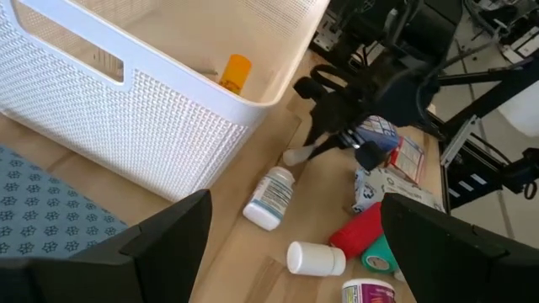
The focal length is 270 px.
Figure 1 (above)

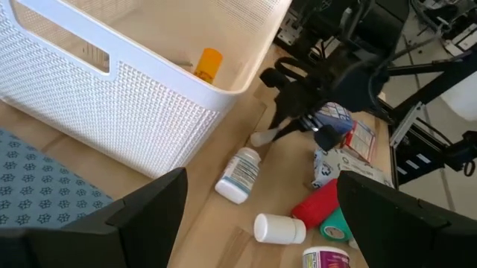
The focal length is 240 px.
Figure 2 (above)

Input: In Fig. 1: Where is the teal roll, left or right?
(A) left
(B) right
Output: (B) right
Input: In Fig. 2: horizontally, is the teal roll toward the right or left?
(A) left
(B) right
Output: (B) right
